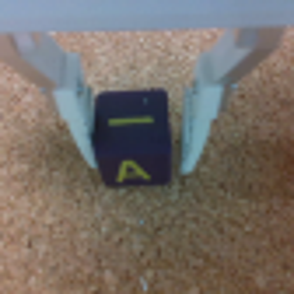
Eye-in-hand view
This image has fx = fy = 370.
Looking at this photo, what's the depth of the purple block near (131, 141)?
16.2 centimetres from the camera.
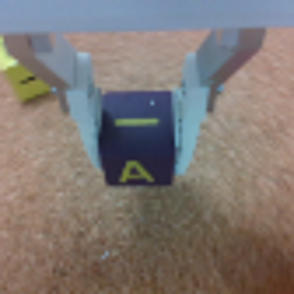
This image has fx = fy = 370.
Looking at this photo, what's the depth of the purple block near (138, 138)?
17.1 centimetres from the camera.
